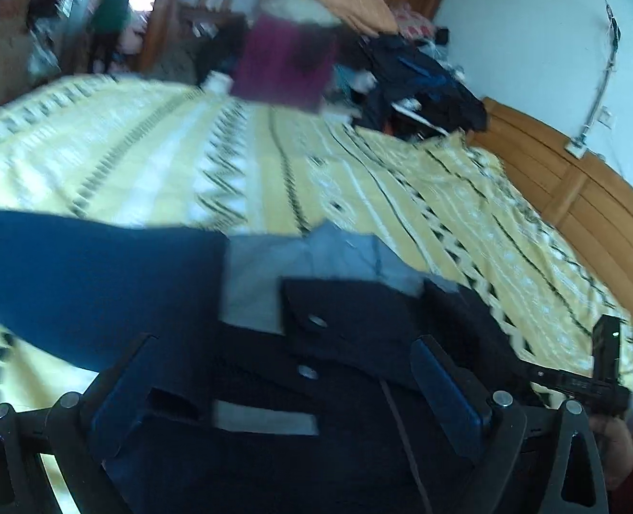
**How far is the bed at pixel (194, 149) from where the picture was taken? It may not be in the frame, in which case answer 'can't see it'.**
52.3 cm

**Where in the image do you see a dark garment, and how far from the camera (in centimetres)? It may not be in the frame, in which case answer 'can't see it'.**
(338, 412), 22.6 cm

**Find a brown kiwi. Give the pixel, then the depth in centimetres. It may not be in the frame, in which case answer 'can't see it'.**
can't see it

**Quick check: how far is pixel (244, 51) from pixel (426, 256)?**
129.7 cm

